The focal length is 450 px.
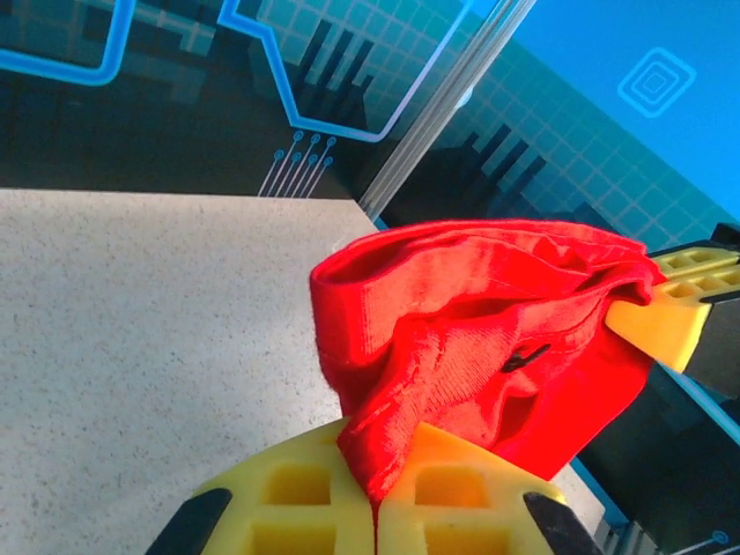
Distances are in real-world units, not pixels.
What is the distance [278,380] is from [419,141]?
55.4cm

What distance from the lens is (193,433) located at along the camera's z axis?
16.62 inches

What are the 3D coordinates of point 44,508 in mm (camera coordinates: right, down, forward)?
(-236, 168, 324)

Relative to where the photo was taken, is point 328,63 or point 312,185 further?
point 312,185

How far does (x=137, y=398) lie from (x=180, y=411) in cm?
4.1

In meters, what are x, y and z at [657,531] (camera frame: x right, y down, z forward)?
(0.448, 0.396, 0.693)

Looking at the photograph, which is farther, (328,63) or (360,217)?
(360,217)

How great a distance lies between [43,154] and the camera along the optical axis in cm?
49.0

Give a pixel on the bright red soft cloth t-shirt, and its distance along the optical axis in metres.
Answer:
(463,335), 0.090 metres

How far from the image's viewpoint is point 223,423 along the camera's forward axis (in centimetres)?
44.5

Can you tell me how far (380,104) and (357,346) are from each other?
750mm

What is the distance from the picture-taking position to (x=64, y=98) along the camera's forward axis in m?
0.462

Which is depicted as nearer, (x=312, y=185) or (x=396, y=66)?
(x=396, y=66)

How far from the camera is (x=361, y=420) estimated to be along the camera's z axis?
0.071 m

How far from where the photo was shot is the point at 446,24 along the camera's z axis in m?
0.709

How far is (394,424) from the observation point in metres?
0.072

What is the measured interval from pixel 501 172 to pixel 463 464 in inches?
30.79

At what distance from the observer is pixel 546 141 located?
2.419ft
